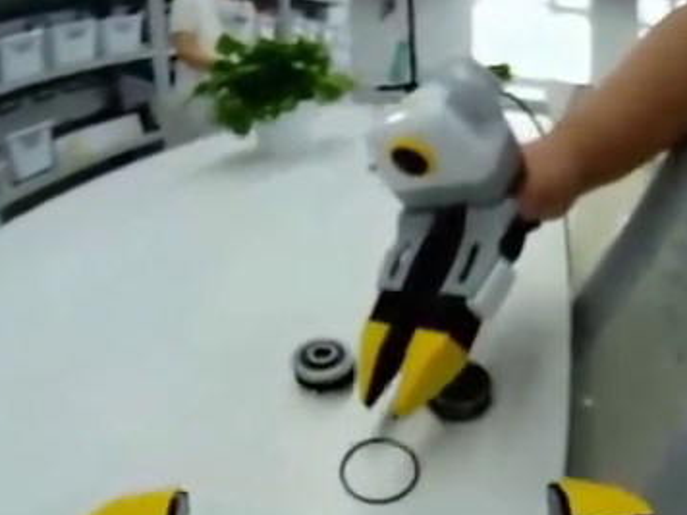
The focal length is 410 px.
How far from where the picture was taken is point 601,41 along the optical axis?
3.478 m

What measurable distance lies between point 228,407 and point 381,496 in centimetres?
11.8

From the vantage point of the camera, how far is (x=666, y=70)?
0.204 metres

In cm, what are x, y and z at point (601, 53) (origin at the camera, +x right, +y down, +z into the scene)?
(281.0, -240.1, 352.6)

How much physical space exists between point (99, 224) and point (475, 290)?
2.231 ft

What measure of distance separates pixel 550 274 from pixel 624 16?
4973 millimetres

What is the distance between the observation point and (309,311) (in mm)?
348

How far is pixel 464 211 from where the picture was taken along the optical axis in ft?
0.781

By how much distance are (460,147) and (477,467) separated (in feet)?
0.569

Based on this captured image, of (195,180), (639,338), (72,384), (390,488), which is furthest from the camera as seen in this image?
(195,180)

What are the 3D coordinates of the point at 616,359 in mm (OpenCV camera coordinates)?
(218, 76, 267)

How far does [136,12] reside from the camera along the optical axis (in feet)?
7.409

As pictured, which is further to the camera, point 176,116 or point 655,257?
point 176,116

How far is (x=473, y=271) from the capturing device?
8.17 inches

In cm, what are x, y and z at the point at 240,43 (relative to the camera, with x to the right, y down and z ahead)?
(-24.3, -50.6, 84.8)

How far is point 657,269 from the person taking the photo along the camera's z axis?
25.2 centimetres

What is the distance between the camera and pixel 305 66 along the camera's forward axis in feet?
2.690

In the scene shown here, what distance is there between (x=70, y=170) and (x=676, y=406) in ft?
8.656

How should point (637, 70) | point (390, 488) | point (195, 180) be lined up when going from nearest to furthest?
point (390, 488) < point (637, 70) < point (195, 180)

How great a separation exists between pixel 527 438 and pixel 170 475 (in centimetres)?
21.4

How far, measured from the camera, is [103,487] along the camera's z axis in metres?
0.189

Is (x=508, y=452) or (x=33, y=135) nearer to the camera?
(x=508, y=452)

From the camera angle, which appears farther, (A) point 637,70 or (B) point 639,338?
(B) point 639,338
